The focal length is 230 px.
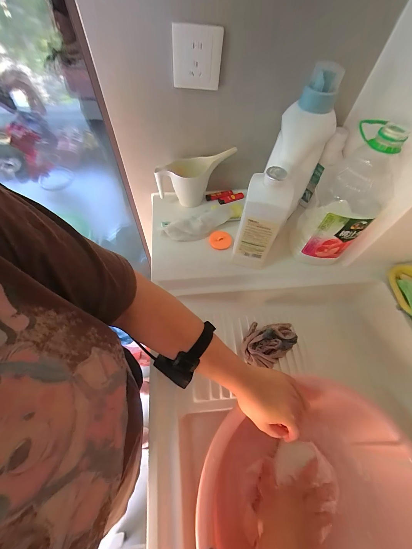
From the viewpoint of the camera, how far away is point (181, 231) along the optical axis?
57.0 centimetres

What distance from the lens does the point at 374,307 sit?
54.7 centimetres

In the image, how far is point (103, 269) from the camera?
28.5cm

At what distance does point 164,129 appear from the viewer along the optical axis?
52.6 cm

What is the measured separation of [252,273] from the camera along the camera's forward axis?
55.1 centimetres

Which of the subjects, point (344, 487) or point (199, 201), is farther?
point (199, 201)

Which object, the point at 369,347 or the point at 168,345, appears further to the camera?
the point at 369,347

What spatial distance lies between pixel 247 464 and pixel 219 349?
0.862 feet

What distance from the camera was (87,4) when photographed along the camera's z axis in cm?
33.4

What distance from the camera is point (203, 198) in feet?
2.191

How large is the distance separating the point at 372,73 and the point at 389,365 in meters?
0.597

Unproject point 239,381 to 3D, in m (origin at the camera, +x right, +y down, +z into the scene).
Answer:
(0.054, 0.171, 0.369)

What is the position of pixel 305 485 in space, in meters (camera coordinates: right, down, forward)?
(0.181, 0.384, 0.420)

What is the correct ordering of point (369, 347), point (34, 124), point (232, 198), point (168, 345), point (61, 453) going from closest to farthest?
point (61, 453), point (168, 345), point (369, 347), point (232, 198), point (34, 124)

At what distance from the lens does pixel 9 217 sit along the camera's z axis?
19.8 cm

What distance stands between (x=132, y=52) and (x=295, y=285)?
0.517 meters

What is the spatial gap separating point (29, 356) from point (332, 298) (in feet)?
1.979

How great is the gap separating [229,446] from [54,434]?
1.229 feet

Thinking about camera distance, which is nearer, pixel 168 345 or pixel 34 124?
pixel 168 345

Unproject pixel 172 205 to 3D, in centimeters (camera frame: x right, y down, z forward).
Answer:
(-9.5, -19.9, 66.1)

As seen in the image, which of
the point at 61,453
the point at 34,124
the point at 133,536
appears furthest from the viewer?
the point at 34,124

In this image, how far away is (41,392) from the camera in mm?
181

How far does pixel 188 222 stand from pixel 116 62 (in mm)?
307
